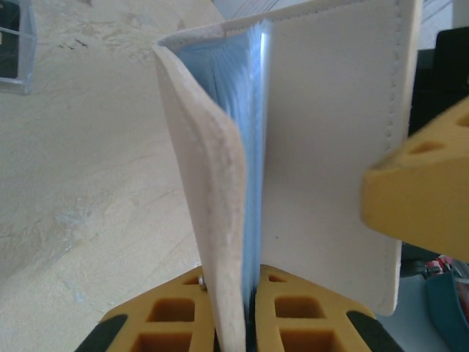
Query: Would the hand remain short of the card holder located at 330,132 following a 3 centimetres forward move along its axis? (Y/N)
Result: N
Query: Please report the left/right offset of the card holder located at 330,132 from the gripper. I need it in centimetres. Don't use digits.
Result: Three centimetres to the right
